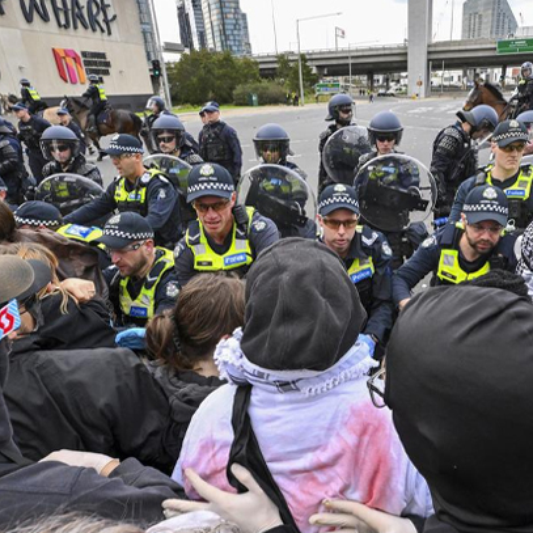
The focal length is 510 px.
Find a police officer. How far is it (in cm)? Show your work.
Position in the image: (359, 256)
Edges: (330, 185), (385, 337)
Span in the image = √((385 − 330)² + (337 − 185)²) = 162 px
Physical span ≈ 78.4 cm
Distance = focal length × physical span / span in the image = 510 × 78.4 / 162 = 246.8 cm
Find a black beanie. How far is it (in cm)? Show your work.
Position in the image: (300, 308)
Edges: (296, 369), (304, 238)
Span in the image = √((304 − 296)² + (369 − 238)²) = 131 px
Physical span ≈ 31.7 cm
Distance = focal length × physical span / span in the image = 510 × 31.7 / 131 = 123.4 cm
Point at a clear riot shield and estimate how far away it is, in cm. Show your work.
Position in the image: (394, 191)
Edges: (358, 195), (435, 187)
Span in the image = √((435 − 358)² + (195 − 187)²) = 77 px
Physical span ≈ 51.0 cm
Distance = focal length × physical span / span in the image = 510 × 51.0 / 77 = 337.8 cm
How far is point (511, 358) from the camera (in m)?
0.914
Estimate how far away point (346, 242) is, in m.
2.411
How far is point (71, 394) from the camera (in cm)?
141.6
